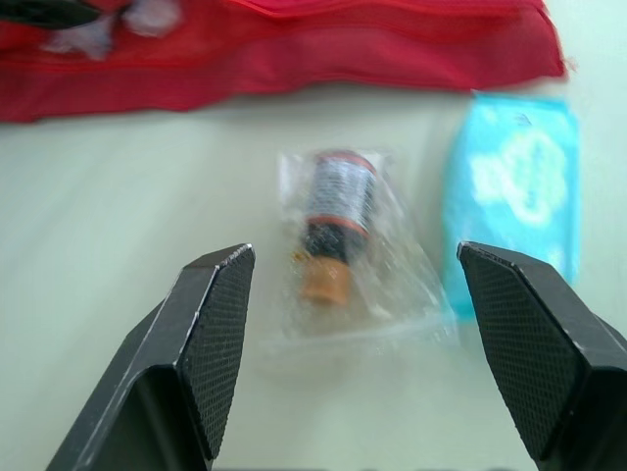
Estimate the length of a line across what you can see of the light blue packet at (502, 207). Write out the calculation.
Real size ≈ 5.8 cm
Opposite edges: (444, 207), (579, 207)
Apparent size = 579 - 444 = 135 px
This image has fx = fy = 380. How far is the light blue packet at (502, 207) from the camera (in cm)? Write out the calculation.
Distance = focal length × real size / apparent size = 380 × 5.8 / 135 = 16.3 cm
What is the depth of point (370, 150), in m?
0.199
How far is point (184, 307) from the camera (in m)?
0.065
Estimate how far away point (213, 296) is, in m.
0.069
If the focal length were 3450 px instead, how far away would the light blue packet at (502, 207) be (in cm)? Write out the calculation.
Distance = focal length × real size / apparent size = 3450 × 5.8 / 135 = 148.2 cm
